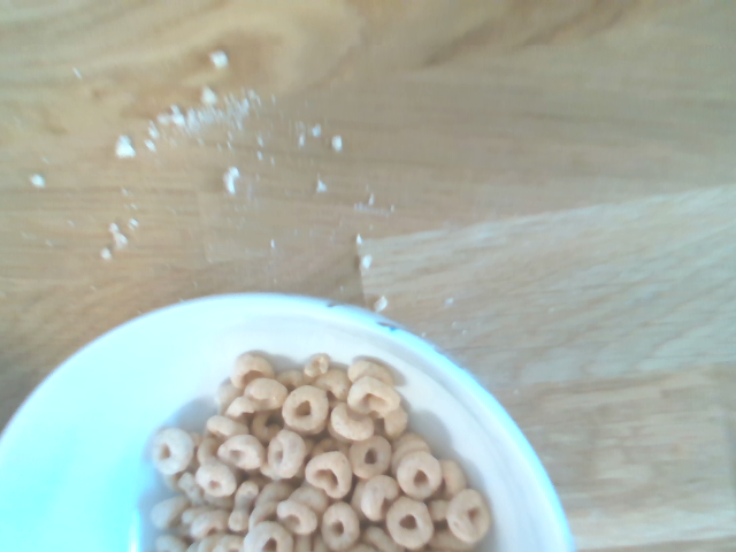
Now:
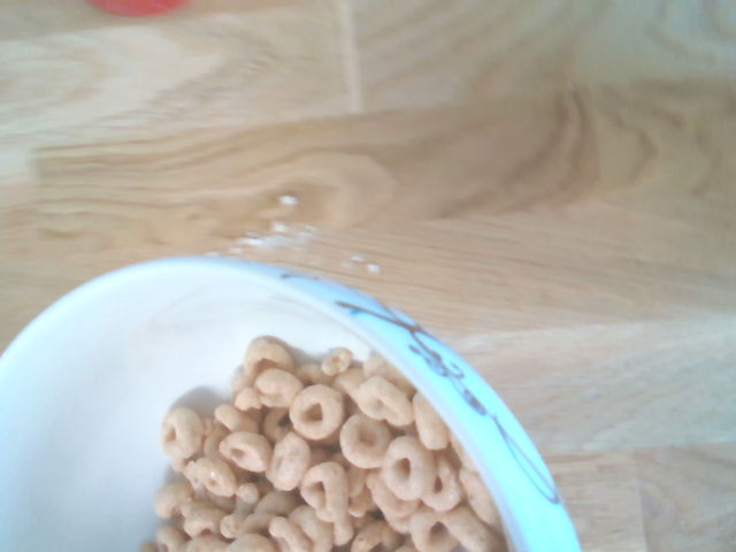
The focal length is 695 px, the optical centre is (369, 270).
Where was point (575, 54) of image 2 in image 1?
out of view
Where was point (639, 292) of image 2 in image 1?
[714, 146]
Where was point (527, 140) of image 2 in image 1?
out of view
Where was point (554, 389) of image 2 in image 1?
[596, 290]
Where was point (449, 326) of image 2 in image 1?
[445, 213]
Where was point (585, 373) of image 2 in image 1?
[639, 264]
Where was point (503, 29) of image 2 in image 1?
out of view
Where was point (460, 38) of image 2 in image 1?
out of view
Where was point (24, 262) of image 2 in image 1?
out of view
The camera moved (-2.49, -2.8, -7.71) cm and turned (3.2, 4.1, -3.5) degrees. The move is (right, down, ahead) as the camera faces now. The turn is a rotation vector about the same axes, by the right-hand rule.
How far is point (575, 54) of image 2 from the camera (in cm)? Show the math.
Same point in image 1: out of view, so can't triangulate
Depth ≈ 29.8 cm
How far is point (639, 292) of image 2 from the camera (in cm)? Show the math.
Same point in image 1: (714, 146)
Lens distortion: small
Without the rotation = (714, 146) rotated by (-3.2, -4.1, 3.5) degrees = (657, 208)
Disparity in y = 208 - 292 = -84 px
Pixels from centre = 208 - 270 = -62 px
Depth = (focal length * move down - pixels from centre * move ahead) / disparity = (695 * (-2.8) - (-62) * (-7.71)) / (-84) = (-1946 - 478.02) / (-84) = -2424.02 / (-84) = 28.9 cm
